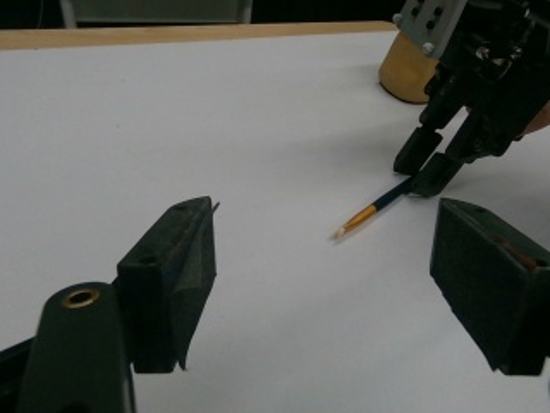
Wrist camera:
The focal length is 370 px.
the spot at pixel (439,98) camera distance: 27 centimetres.
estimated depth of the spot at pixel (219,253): 22 centimetres.
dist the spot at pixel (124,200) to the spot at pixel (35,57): 21 centimetres.
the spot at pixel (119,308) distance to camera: 7 centimetres.
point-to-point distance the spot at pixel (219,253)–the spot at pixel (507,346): 17 centimetres.
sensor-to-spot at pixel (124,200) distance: 24 centimetres.
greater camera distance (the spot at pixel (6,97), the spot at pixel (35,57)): The spot at pixel (35,57).
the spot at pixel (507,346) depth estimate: 7 centimetres.
